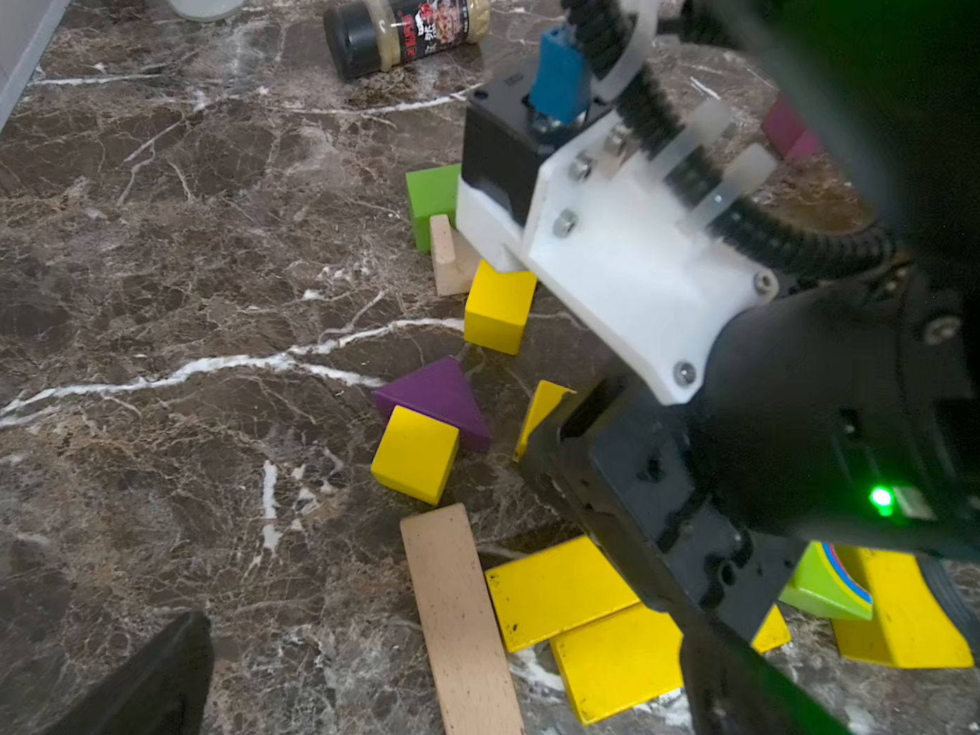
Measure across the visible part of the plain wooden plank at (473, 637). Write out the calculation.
Actual size ≈ 3.0 cm
Opposite edges: (426, 650), (500, 631)
Size in pixels = √((500 - 426)² + (650 - 631)²) = 76 px
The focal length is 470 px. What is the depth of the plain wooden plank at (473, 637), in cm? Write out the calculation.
Depth = focal length · actual size / size in pixels = 470 · 3.0 / 76 = 18.6 cm
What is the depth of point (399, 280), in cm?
26.8
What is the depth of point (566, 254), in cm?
11.2
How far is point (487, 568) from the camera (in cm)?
21.0
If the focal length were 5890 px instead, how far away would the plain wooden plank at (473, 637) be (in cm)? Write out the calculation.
Depth = focal length · actual size / size in pixels = 5890 · 3.0 / 76 = 232.5 cm
